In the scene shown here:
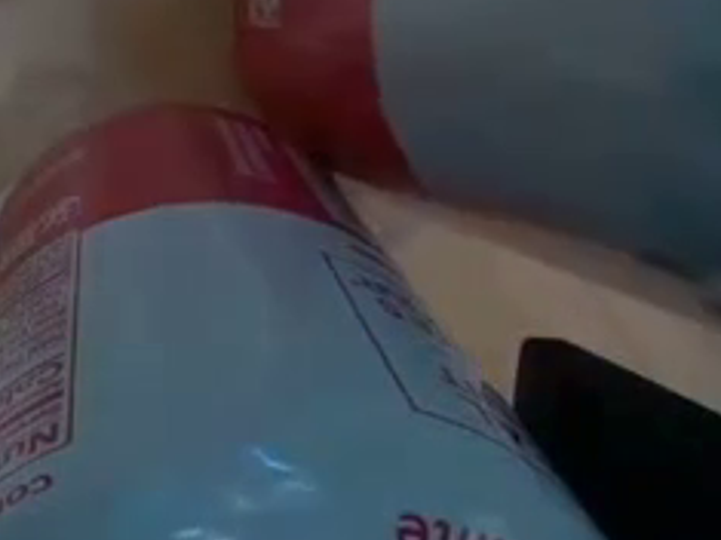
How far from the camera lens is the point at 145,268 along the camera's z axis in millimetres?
97

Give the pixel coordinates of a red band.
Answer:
(182, 161)

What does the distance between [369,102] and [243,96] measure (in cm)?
5.6

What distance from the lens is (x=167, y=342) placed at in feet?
0.28

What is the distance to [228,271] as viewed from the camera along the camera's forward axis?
3.82 inches

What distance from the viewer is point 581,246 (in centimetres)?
11.5

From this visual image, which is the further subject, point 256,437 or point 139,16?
point 139,16

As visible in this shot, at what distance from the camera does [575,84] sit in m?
0.10

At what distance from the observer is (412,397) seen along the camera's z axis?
81 mm

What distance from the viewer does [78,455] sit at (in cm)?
7.4

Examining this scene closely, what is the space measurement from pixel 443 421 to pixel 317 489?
0.043 ft

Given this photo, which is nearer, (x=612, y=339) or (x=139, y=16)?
(x=139, y=16)

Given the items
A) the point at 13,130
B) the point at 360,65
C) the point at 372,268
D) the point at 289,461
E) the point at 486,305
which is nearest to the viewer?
the point at 289,461

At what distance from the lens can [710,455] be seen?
86mm

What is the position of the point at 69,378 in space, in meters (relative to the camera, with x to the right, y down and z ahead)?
(-0.025, 0.010, 0.083)

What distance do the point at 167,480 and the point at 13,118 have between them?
0.385 ft

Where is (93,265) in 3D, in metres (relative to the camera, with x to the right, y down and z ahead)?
(-0.027, 0.000, 0.100)

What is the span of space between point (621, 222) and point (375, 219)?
0.342ft
